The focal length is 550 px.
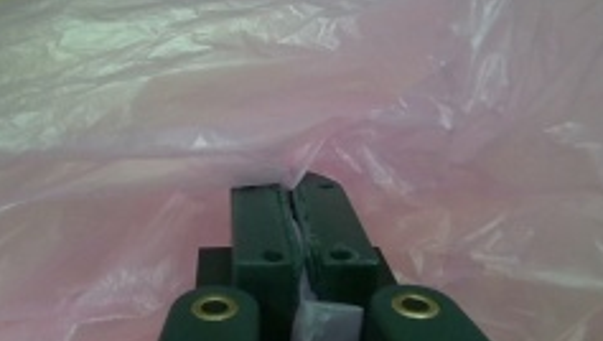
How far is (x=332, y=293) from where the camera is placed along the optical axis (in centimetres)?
8.0

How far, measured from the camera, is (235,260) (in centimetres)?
7.8

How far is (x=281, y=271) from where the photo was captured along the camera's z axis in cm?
7.8

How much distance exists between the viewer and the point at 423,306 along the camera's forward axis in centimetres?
7.4

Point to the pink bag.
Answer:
(85,128)

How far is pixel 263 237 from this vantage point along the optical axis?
0.085 metres
